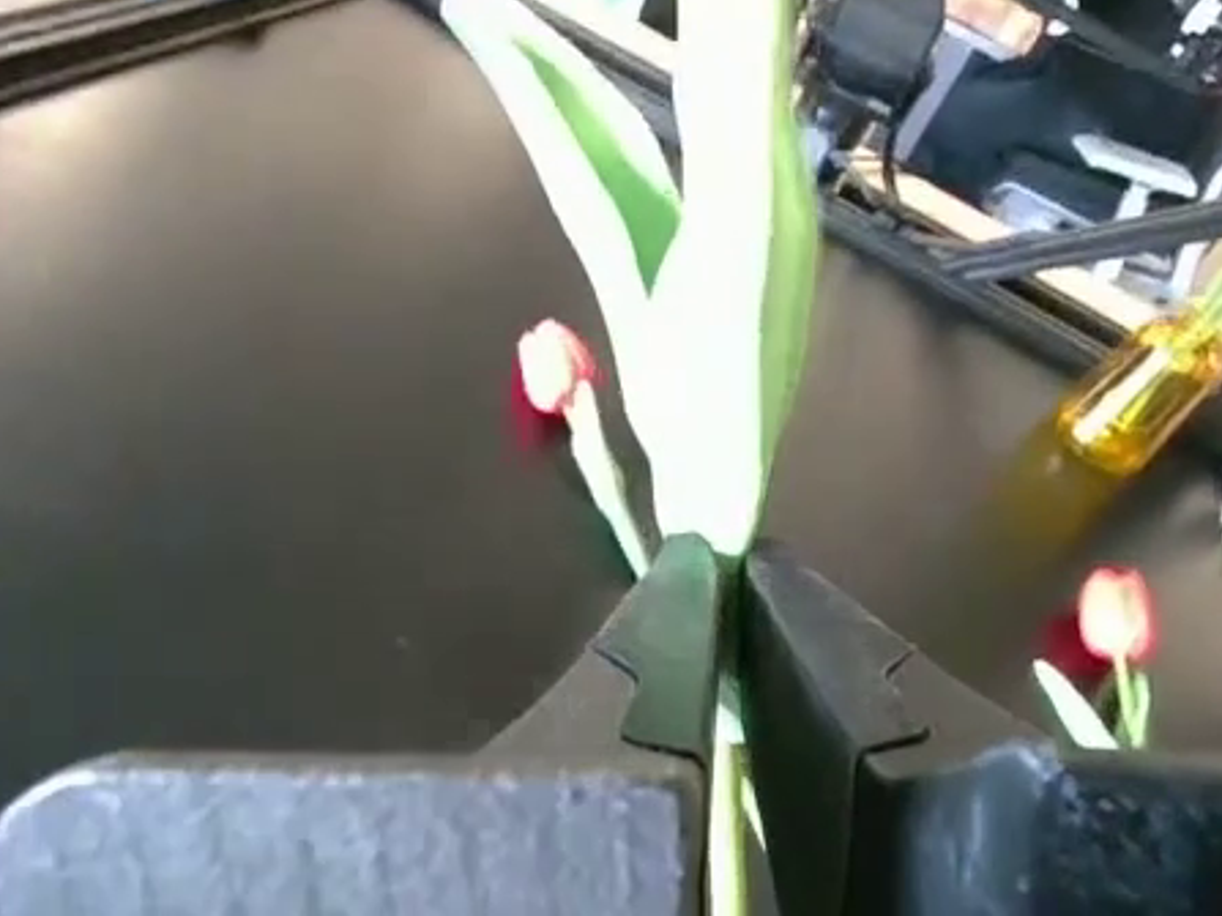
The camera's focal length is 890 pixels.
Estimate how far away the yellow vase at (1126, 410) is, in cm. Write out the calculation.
Physical span: about 10.7 cm
Edge pixels: (1081, 456), (1210, 327)
Apparent span = sqrt((1210 - 1081)^2 + (456 - 327)^2) = 182 px
Depth = focal length * physical span / apparent span = 890 * 10.7 / 182 = 52.3 cm
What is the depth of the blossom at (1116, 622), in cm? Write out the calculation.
Physical span: about 4.6 cm
Edge pixels: (1116, 567), (1116, 660)
Apparent span = 660 - 567 = 93 px
Depth = focal length * physical span / apparent span = 890 * 4.6 / 93 = 44.0 cm
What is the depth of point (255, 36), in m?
0.568
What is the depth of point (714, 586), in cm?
8.8
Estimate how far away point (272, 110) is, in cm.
51.8
